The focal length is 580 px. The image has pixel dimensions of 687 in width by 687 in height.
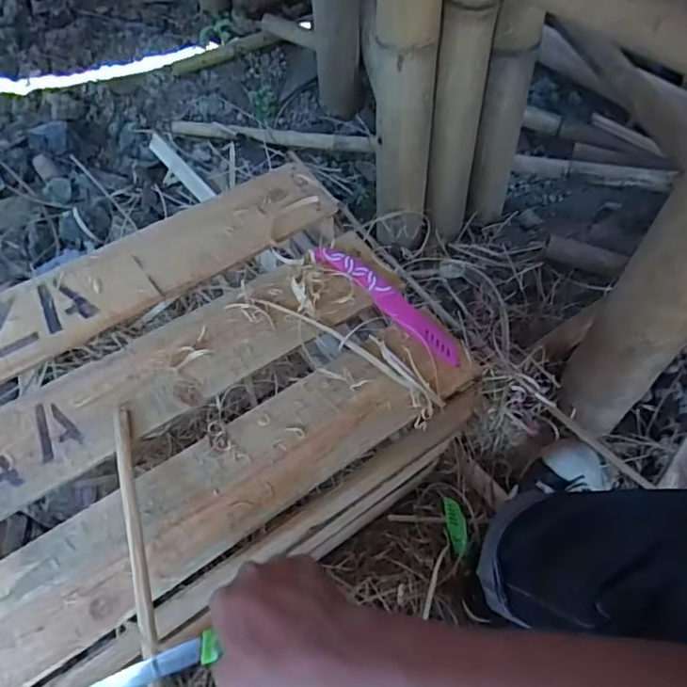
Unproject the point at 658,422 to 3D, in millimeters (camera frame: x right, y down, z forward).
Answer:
(481, 120, 885)

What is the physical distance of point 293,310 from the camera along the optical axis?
581mm

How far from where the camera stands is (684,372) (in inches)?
36.79

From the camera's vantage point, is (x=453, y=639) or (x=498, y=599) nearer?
(x=453, y=639)

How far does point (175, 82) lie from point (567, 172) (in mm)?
923

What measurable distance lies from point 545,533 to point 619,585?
0.178m

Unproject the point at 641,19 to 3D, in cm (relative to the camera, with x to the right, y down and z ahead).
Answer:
(19.4, -21.1, 37.7)

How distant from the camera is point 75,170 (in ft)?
4.042

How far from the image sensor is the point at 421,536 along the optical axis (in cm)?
79.0

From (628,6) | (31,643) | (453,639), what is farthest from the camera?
(31,643)

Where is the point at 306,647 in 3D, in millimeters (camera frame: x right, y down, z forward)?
(-23, 190, 361)

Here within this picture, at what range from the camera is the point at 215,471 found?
1.625ft

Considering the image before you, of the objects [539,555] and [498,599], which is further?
[498,599]

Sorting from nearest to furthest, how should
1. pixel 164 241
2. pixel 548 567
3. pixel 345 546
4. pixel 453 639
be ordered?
pixel 453 639, pixel 548 567, pixel 164 241, pixel 345 546

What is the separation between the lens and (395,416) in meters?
0.528

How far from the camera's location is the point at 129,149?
129.5 centimetres

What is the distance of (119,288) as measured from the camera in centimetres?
58.5

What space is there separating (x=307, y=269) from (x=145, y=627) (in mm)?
351

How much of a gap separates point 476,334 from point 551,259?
240 mm

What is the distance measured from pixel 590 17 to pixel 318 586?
0.438 metres

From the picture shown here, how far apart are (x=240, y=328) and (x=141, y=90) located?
1.061m

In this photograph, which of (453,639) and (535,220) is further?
(535,220)

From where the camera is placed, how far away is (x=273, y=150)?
1251mm
